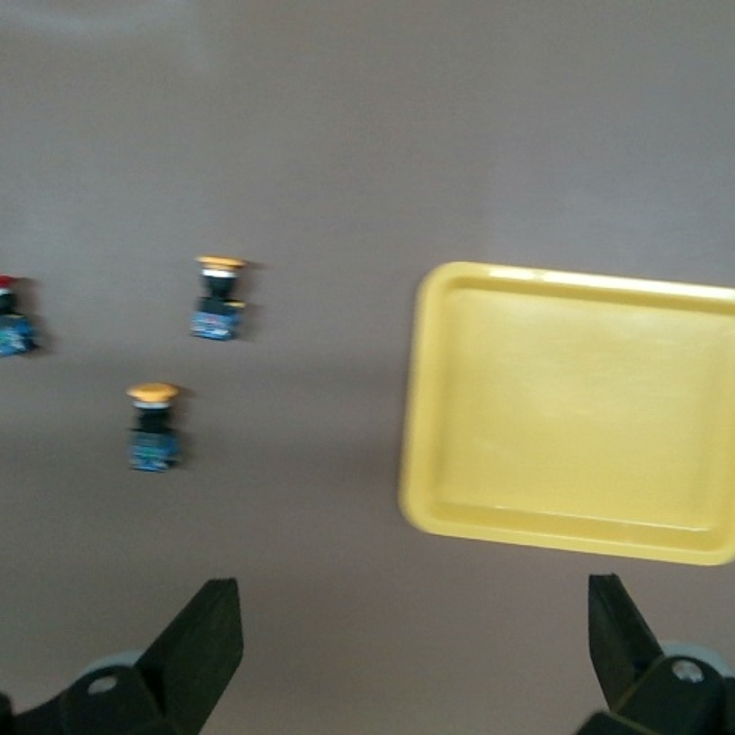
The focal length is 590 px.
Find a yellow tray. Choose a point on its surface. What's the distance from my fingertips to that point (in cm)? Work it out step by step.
Where the fingertips would meet: pixel (414, 585), depth ≈ 16.4 cm
Yellow tray: pixel (591, 412), depth ≈ 58.2 cm
Ahead = object depth - fingertip depth = 58.2 - 16.4 = 41.8 cm
Right of the fingertips ≈ 14.6 cm
Down from the fingertips ≈ -1.8 cm
Distance = √(ahead² + right² + down²) = √(41.8² + 14.6² + (-1.8)²) = 44.3 cm
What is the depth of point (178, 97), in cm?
57.5
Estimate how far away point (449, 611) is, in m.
0.616
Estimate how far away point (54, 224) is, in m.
0.597
